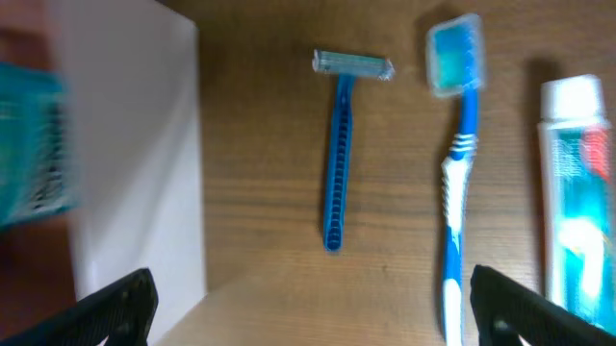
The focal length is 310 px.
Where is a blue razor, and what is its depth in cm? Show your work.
Location: (347, 65)
Endpoints: (329, 251), (355, 55)
Size in the image = √((355 - 329)² + (251 - 55)²) = 198 px
Actual size ≈ 11.6 cm
Depth = focal length × actual size / size in the image = 310 × 11.6 / 198 = 18.2 cm
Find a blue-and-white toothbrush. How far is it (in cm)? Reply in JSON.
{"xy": [454, 51], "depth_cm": 15.6}
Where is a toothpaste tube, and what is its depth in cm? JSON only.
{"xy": [574, 128], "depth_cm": 14.1}
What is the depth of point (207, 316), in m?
0.232
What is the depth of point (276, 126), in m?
0.199
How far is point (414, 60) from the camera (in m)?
0.173
